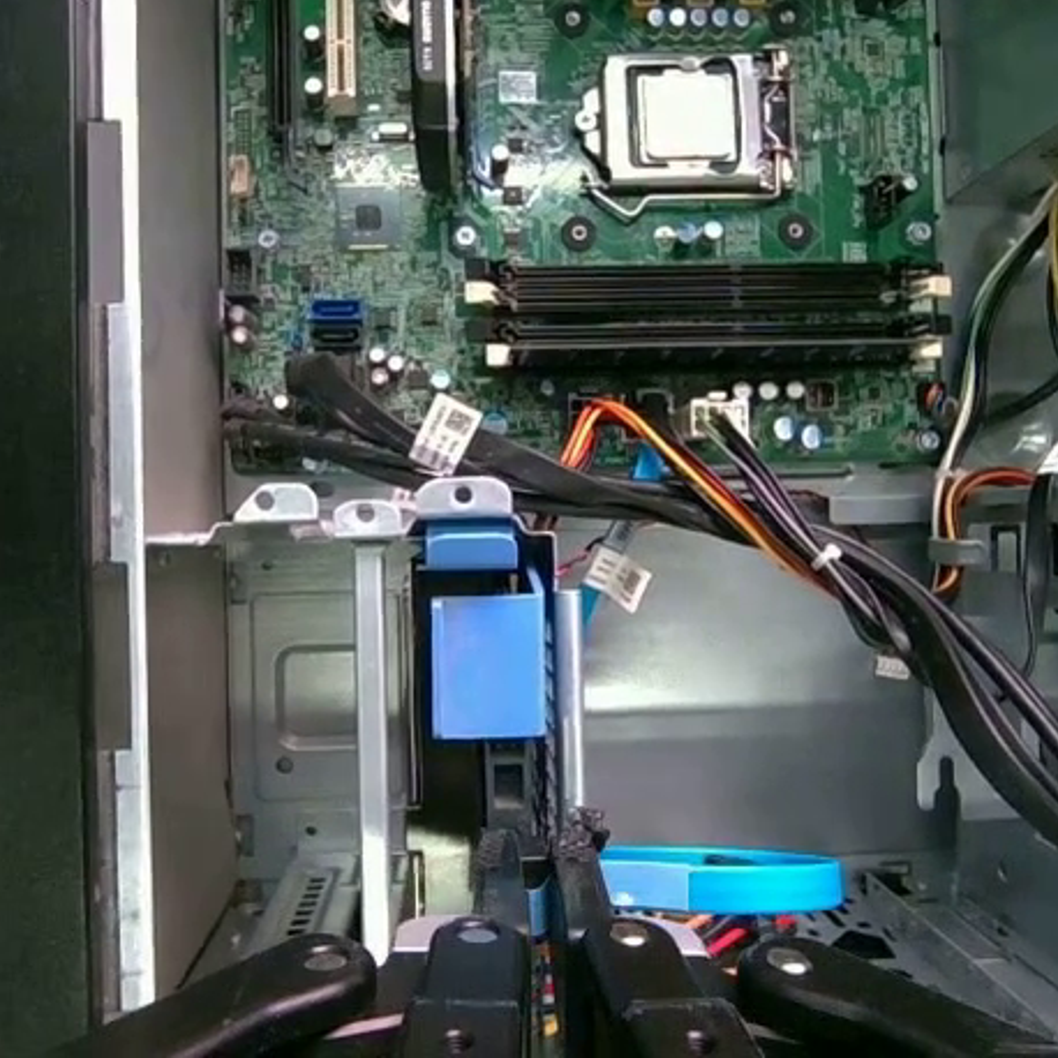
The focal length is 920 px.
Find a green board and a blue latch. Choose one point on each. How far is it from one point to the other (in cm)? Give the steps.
Green board: at (862, 93), depth ~ 31.5 cm
Blue latch: at (661, 878), depth ~ 18.9 cm
Gap in the image plane ~ 24.2 cm
Depth gap = 31.5 - 18.9 = 12.6 cm
Straight-line distance = sqrt(gap in the image plane**2 + depth gap**2) = sqrt(24.2**2 + 12.6**2) = 27.3 cm
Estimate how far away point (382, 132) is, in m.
0.308
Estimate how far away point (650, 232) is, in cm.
31.1
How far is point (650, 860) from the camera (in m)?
0.194
